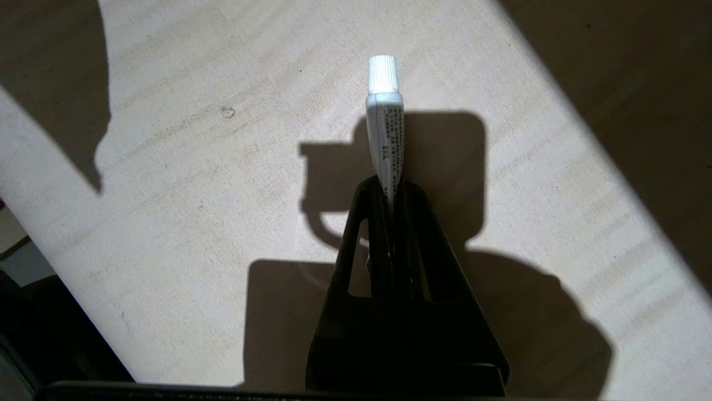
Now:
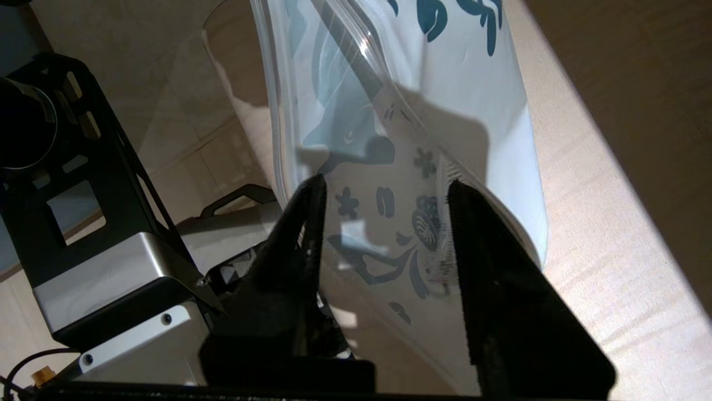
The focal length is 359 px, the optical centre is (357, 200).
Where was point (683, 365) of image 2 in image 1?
[555, 211]
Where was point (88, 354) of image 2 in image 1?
out of view
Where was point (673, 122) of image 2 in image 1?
out of view
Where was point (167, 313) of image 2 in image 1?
out of view
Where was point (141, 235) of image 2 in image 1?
out of view
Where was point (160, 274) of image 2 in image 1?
out of view
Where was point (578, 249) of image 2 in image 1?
[368, 47]
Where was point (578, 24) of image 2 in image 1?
out of view
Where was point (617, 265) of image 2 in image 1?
[435, 64]
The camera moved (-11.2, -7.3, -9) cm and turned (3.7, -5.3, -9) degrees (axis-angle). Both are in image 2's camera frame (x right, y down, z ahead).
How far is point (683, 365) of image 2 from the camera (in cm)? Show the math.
In image 1: (555, 211)
Lens distortion: small
Without the rotation = (555, 211) rotated by (-3.7, 5.3, 9) degrees = (596, 271)
Shift in y = 271 - 365 = -94 px
Pixels from centre = 271 - 200 = 71 px
Depth = (focal length * move down - pixels from centre * move ahead) / shift = (359 * (-7.3) - 71 * (-9)) / (-94) = (-2620.7 - (-639)) / (-94) = -1981.7 / (-94) = 21.1 cm
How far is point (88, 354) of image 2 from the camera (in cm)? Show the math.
In image 1: out of view, so can't triangulate
Depth ~ 36.7 cm
